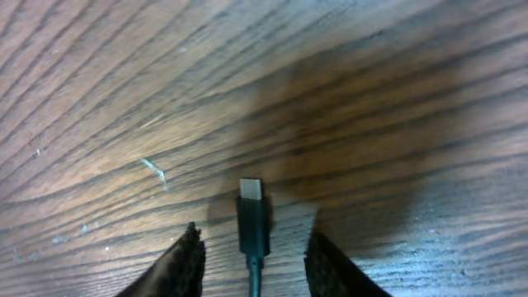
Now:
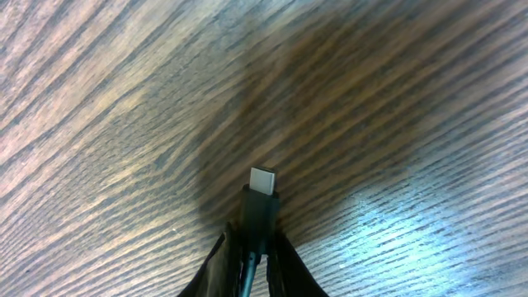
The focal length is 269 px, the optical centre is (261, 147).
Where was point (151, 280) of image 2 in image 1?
out of view
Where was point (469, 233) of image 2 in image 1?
out of view
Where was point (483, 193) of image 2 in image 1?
out of view
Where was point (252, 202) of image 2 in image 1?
moved
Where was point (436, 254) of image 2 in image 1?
out of view
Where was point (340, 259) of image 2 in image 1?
out of view
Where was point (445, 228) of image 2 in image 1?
out of view
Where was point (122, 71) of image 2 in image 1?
[486, 138]
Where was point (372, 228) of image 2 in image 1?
out of view
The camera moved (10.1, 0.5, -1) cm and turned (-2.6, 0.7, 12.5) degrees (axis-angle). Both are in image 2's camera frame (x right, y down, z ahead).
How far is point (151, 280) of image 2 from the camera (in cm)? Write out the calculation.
Match in image 1: out of view, so can't triangulate
Estimated depth ~ 11.9 cm
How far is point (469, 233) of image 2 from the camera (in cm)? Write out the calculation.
Match in image 1: out of view, so can't triangulate
Estimated depth ~ 8.0 cm
